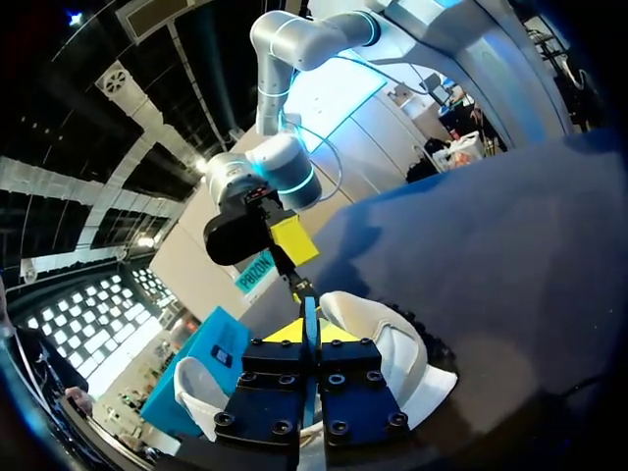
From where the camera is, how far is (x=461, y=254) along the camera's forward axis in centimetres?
20.4

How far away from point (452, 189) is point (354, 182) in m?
2.024

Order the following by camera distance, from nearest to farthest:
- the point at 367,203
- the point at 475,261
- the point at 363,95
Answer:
1. the point at 475,261
2. the point at 367,203
3. the point at 363,95

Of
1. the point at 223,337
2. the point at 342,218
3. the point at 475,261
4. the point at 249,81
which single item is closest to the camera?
the point at 475,261

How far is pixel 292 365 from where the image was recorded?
0.071 m

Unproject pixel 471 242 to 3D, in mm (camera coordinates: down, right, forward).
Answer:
(3, 195, 200)

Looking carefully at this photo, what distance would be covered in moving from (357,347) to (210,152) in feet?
25.493

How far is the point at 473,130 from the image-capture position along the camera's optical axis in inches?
61.08

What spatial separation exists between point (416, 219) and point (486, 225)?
0.546 feet

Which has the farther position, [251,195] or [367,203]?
[367,203]

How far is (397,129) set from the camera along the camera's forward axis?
2.281m

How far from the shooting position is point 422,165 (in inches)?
81.58

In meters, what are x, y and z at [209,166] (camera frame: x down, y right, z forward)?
(-0.153, -0.211, 0.371)

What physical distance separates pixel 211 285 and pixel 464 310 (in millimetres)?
2506

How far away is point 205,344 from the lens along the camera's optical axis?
0.373m

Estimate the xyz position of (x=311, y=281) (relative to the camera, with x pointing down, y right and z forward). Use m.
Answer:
(0.112, -0.002, 0.566)

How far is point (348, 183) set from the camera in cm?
223.4

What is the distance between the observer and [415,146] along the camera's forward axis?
234.2cm

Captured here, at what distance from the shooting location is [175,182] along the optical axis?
5.991m

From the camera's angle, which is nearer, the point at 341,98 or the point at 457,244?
the point at 457,244

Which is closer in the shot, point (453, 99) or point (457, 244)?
point (457, 244)

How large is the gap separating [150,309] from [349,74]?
8712 millimetres

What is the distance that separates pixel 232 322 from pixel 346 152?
2.171 metres
